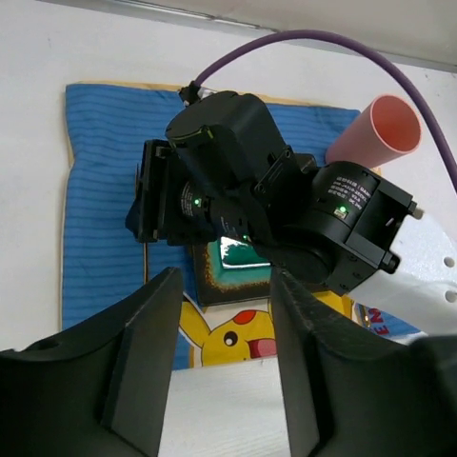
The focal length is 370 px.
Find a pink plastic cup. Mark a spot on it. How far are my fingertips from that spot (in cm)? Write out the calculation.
Where the fingertips would meet: at (224, 274), depth ≈ 14.9 cm
Pink plastic cup: at (383, 145), depth ≈ 47.6 cm
Forward = object depth - fingertip depth = 47.6 - 14.9 = 32.7 cm
Right of the fingertips ≈ 19.1 cm
Down from the fingertips ≈ -13.0 cm
Distance = √(forward² + right² + down²) = √(32.7² + 19.1² + (-13.0)²) = 40.0 cm
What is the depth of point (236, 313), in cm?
47.7
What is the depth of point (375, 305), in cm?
25.7
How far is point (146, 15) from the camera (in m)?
0.56
